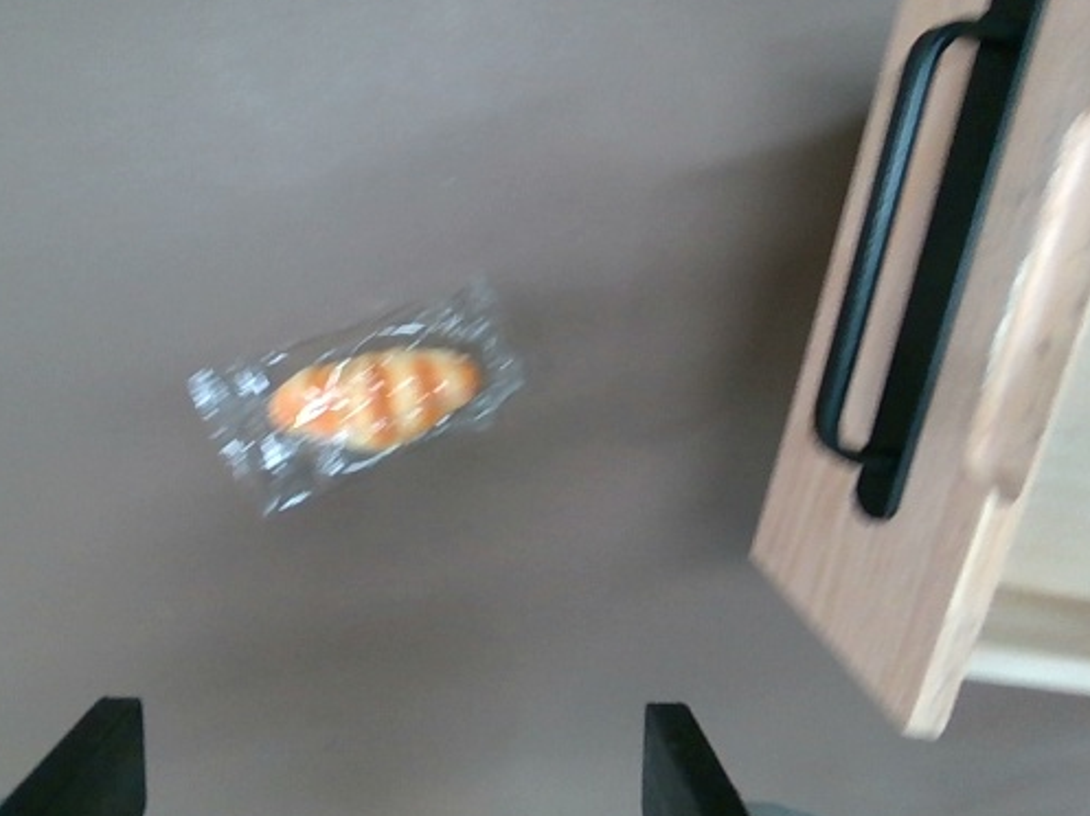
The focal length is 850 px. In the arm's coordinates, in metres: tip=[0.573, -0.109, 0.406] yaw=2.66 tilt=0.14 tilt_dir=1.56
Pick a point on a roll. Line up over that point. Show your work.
Roll: pixel (369, 395)
Going straight down, the gripper lands at: (389, 306)
Offset right in the picture: about -0.013 m
Offset up in the picture: about -0.050 m
Picture right, in the arm's axes = (cos(yaw), sin(yaw)) = (cos(2.66), sin(2.66)) = (-0.886, 0.463)
Picture up, in the arm's axes = (-sin(yaw), cos(yaw)) = (-0.463, -0.886)
Move = offset right * picture right + offset up * picture up = -0.013 * (-0.886, 0.463) + (-0.050) * (-0.463, -0.886) = (0.035, 0.038) m
New position = tip + move = (0.573, -0.109) + (0.035, 0.038) = (0.608, -0.071) m
Length of the move = sqrt(0.035^2 + 0.038^2) = 0.052 m
Lined up before moving (within 0.02 m)? 0.052 >= 0.02, so no
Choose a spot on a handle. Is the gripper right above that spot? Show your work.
Handle: pixel (928, 246)
Going straight down, the gripper lands at: (389, 306)
Offset right in the picture: about 0.200 m
Offset up in the picture: about 0.060 m
Picture right, in the arm's axes = (cos(yaw), sin(yaw)) = (cos(2.66), sin(2.66)) = (-0.886, 0.463)
Picture up, in the arm's axes = (-sin(yaw), cos(yaw)) = (-0.463, -0.886)
Move = offset right * picture right + offset up * picture up = 0.200 * (-0.886, 0.463) + 0.060 * (-0.463, -0.886) = (-0.205, 0.039) m
New position = tip + move = (0.573, -0.109) + (-0.205, 0.039) = (0.368, -0.070) m
Length of the move = sqrt((-0.205)^2 + 0.039^2) = 0.209 m
Lined up (within 0.02 m)? 0.209 >= 0.02, so no
